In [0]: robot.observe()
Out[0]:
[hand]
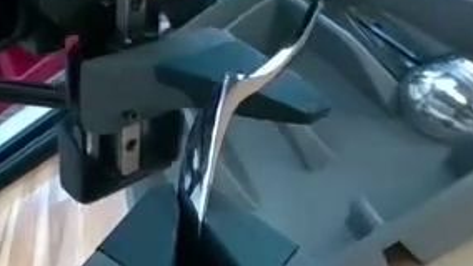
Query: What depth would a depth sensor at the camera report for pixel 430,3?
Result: 14.3 inches.
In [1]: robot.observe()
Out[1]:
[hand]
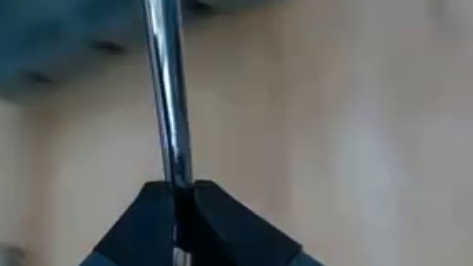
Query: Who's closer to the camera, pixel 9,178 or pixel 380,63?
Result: Pixel 380,63.
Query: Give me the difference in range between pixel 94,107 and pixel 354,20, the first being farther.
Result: 2.8 inches.
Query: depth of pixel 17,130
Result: 13.5 inches.
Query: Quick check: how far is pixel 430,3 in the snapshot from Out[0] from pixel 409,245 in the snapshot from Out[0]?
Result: 6.7 inches.
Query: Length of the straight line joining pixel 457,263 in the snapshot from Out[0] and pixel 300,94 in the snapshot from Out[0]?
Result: 6.2 inches.
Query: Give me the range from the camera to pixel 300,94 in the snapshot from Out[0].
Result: 6.4 inches.
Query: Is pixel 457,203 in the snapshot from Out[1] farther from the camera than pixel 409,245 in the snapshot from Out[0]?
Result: No.
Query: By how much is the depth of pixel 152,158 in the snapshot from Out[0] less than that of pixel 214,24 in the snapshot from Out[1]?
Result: 1.8 inches.
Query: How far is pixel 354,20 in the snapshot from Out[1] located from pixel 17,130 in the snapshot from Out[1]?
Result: 8.9 inches.
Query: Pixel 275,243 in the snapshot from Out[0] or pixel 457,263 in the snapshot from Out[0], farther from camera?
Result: Pixel 457,263 in the snapshot from Out[0].
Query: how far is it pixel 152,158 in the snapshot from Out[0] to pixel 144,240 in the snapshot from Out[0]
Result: 6.2 inches.
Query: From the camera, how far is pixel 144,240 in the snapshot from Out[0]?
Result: 3.0 inches.
